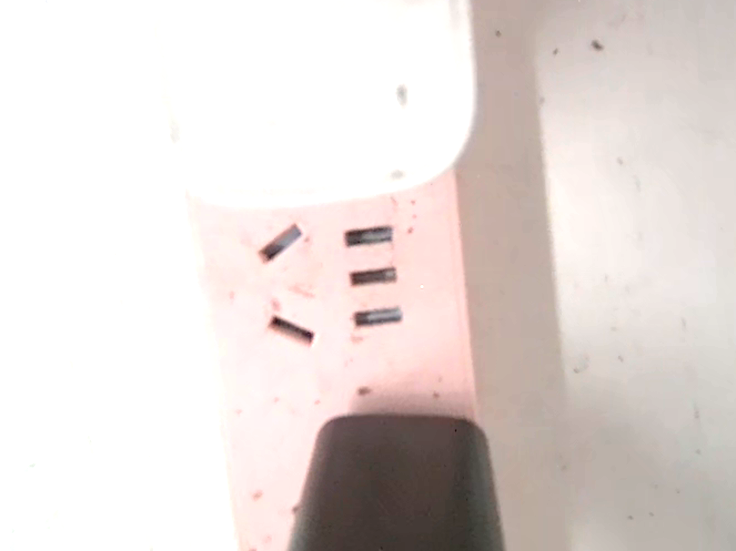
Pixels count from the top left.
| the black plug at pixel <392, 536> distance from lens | 91 millimeters. |
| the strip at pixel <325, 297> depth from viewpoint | 123 millimeters. |
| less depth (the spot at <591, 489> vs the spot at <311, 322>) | The spot at <311, 322>. |
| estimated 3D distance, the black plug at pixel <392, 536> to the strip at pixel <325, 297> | 42 millimeters. |
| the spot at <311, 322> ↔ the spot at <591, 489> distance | 76 millimeters. |
